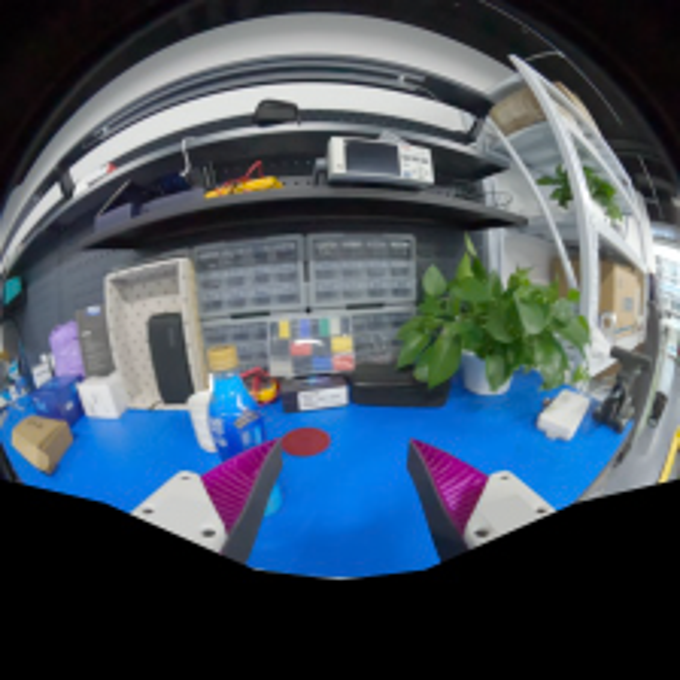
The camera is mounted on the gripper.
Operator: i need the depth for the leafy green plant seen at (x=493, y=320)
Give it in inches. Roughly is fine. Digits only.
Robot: 15
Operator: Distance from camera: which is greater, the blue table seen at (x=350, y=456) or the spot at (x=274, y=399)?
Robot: spot at (x=274, y=399)
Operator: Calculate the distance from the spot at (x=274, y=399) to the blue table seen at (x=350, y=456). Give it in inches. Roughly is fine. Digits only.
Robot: 11
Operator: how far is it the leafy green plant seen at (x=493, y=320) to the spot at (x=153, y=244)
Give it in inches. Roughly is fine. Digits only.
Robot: 37
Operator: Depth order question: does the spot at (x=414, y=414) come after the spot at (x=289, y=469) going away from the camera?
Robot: Yes.
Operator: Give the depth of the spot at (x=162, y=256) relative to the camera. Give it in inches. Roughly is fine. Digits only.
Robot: 27
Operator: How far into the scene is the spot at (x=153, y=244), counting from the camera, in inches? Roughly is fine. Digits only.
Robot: 26
